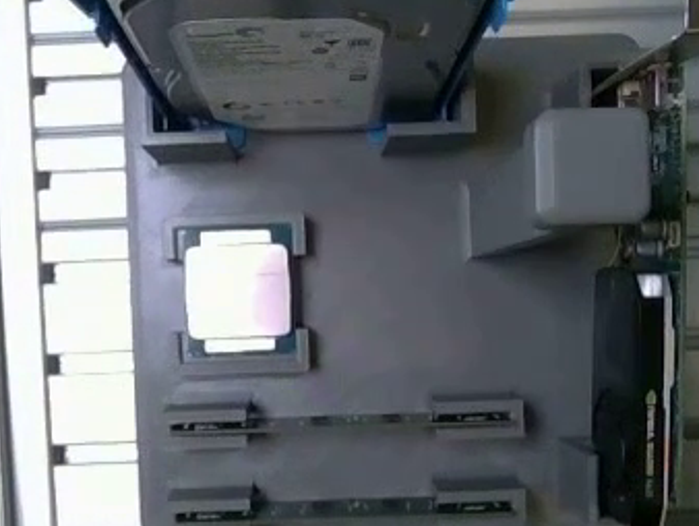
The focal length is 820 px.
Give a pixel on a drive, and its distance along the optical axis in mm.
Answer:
(269, 52), 251 mm

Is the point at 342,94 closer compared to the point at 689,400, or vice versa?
the point at 342,94

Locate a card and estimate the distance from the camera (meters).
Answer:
(640, 402), 0.276 meters

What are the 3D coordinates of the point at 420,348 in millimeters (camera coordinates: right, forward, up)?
(30, 345, -37)

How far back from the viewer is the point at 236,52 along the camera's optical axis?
0.819 ft

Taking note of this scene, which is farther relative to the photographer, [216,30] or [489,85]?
[489,85]

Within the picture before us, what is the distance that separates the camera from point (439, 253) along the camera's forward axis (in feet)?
1.14

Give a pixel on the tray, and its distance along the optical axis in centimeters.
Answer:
(362,340), 34.4 centimeters

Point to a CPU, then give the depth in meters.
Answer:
(240, 288), 0.329 meters

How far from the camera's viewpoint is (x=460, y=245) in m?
0.35

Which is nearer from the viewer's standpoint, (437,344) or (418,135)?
(418,135)

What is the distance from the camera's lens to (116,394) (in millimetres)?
347

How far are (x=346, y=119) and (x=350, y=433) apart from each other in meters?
0.13

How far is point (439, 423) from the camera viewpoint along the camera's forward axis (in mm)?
326

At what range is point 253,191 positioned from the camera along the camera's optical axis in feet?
1.14

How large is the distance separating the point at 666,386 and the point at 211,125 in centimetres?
19.4

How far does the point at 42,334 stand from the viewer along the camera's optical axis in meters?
0.35

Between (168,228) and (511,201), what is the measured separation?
141mm

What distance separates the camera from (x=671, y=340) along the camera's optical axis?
274 millimetres

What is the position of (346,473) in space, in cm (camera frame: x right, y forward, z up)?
(-0.1, 34.0, -8.9)

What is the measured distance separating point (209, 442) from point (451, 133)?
151 mm
